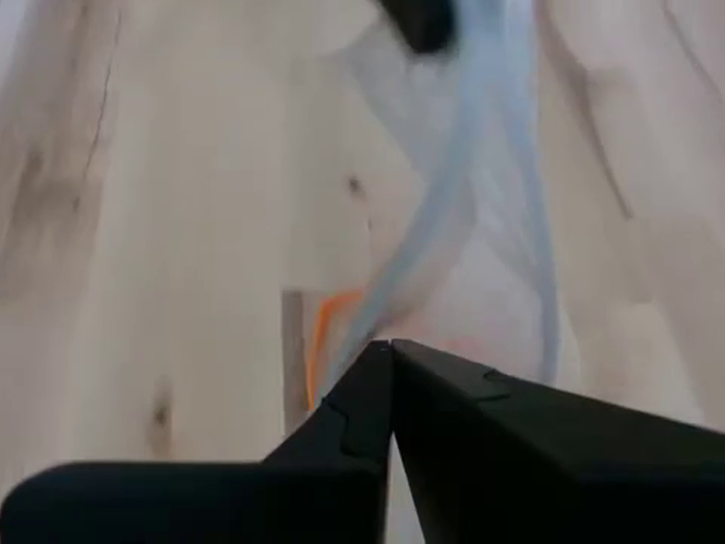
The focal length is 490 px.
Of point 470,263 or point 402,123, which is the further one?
point 402,123

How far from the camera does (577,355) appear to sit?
8.68 inches

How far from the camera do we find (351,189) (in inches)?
10.00

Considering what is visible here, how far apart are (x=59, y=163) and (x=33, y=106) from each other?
4.8 cm

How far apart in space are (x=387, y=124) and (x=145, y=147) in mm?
133

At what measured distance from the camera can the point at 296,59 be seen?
0.970 feet

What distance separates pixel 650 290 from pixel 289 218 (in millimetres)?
177

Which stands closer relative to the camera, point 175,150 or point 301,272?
point 301,272

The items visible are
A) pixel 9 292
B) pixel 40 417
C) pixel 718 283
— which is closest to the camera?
pixel 40 417

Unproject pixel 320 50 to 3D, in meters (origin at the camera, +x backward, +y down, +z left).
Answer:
(-0.300, -0.136, 0.026)

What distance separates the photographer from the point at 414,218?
248 millimetres

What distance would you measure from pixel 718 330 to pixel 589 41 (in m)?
0.196

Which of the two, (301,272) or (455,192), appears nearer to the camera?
(301,272)

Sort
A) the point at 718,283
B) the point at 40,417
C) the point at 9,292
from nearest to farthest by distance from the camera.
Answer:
1. the point at 40,417
2. the point at 9,292
3. the point at 718,283

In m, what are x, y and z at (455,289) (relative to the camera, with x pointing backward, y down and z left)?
(-0.232, 0.008, -0.043)

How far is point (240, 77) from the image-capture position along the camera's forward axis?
286 millimetres

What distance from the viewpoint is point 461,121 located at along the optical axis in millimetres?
280

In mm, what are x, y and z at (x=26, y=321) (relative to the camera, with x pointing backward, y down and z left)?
(-210, 22, 150)

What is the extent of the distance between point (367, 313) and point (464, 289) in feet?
0.156

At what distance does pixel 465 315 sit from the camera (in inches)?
8.89

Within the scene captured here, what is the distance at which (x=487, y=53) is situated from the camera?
1.010 ft

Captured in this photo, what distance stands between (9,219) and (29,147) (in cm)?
4.6

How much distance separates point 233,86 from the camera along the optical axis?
0.925ft
